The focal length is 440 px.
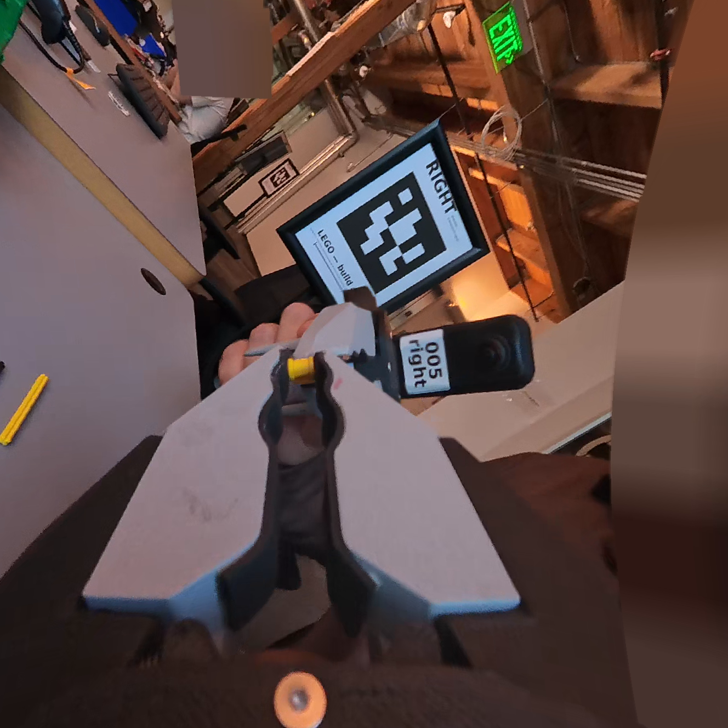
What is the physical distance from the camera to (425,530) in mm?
75

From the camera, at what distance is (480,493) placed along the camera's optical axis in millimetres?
84

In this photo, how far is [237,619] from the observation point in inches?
2.71

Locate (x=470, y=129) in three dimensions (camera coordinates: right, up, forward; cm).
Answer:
(106.5, 242.3, 504.8)

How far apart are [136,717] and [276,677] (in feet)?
0.051

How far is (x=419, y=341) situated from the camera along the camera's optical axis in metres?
0.300

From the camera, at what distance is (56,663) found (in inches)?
1.93

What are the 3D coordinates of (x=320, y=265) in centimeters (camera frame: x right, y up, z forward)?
(-8.3, 17.0, 80.1)

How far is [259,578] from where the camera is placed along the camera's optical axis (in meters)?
0.068

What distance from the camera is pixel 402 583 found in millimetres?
65

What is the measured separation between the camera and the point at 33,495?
0.546 ft

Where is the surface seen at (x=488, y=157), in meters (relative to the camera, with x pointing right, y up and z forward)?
(1.156, 1.965, 4.654)

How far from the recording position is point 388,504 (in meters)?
0.079
